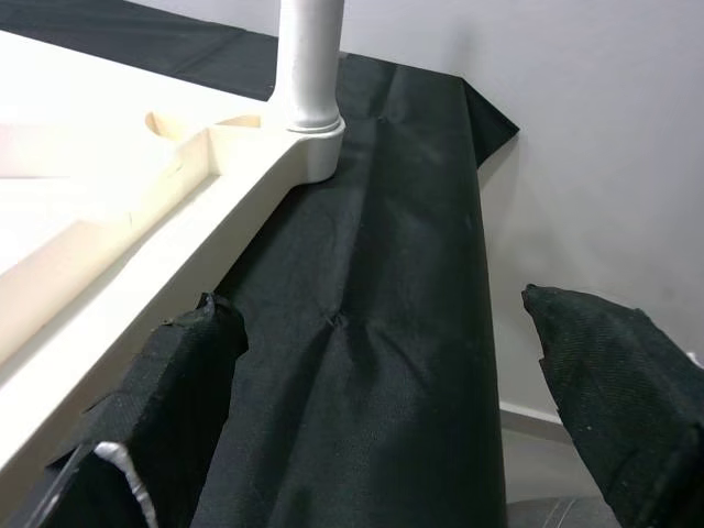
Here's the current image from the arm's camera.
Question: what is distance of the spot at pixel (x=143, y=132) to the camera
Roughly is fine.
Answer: about 27 cm

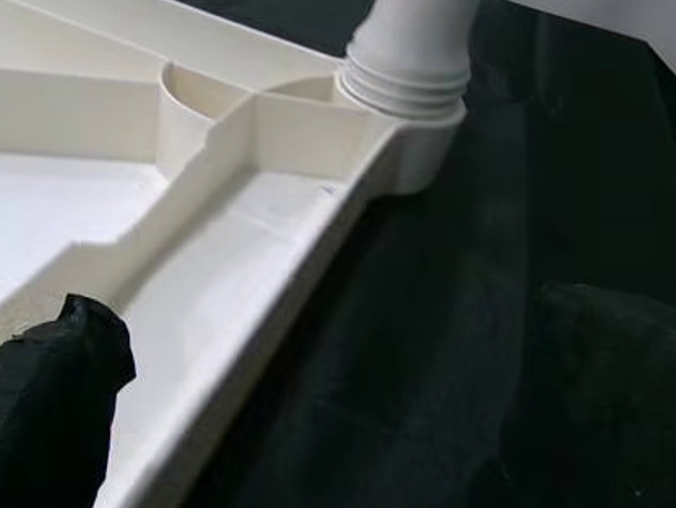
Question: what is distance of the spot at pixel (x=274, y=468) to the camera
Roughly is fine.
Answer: about 16 cm

